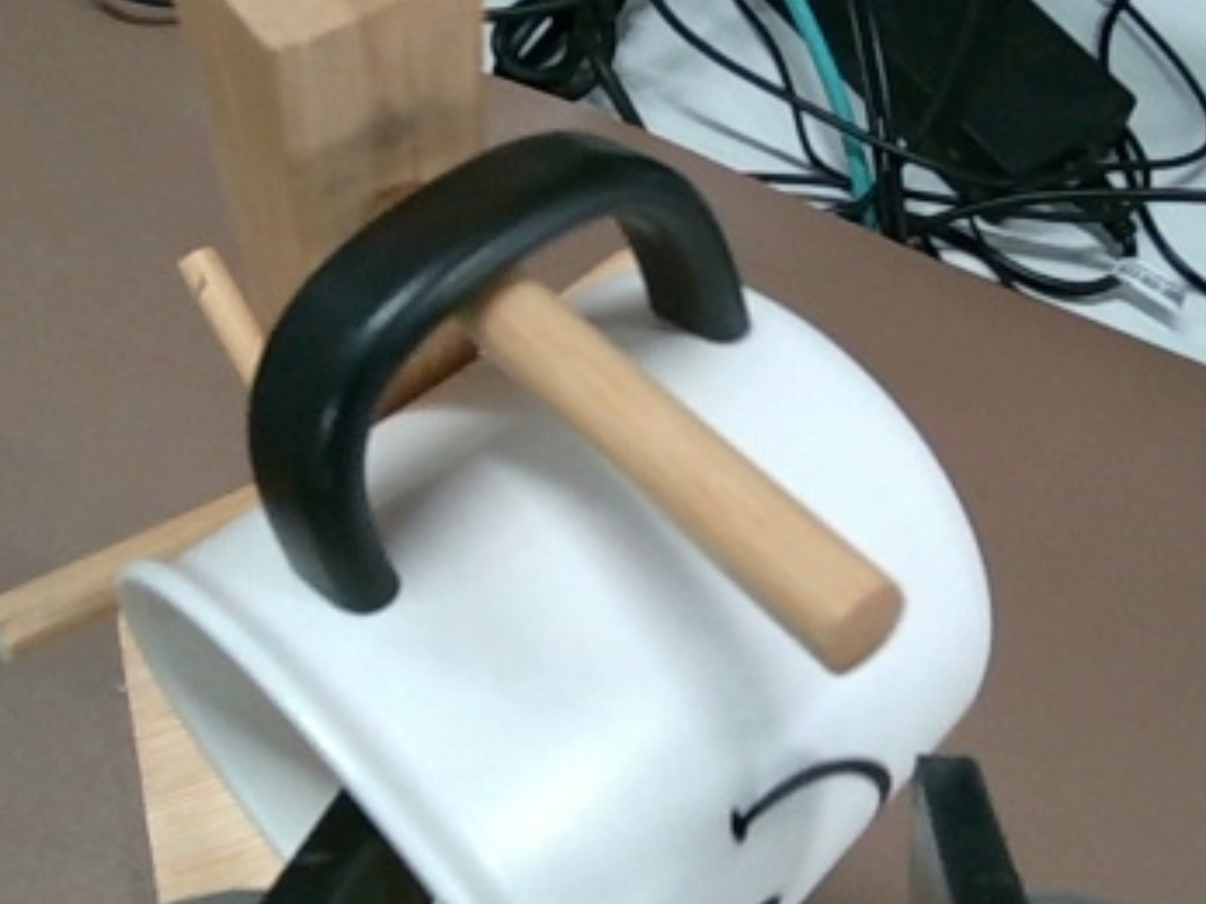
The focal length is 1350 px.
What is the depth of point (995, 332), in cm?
54.7
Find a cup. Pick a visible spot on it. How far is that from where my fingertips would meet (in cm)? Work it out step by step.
Where the fingertips would meet: pixel (666, 868), depth ≈ 16.4 cm
Cup: pixel (613, 770), depth ≈ 13.7 cm
Ahead = object depth - fingertip depth = 13.7 - 16.4 = -2.7 cm
Right of the fingertips ≈ -0.4 cm
Down from the fingertips ≈ -2.0 cm
Distance = √(ahead² + right² + down²) = √((-2.7)² + (-0.4)² + (-2.0)²) = 3.4 cm
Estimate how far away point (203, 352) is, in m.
0.48
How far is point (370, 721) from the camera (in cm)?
13.2
